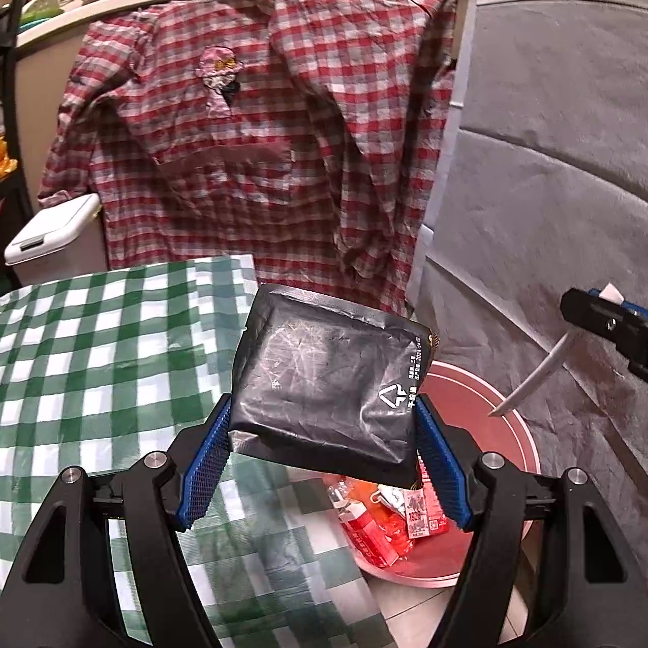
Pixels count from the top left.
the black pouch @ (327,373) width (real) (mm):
71
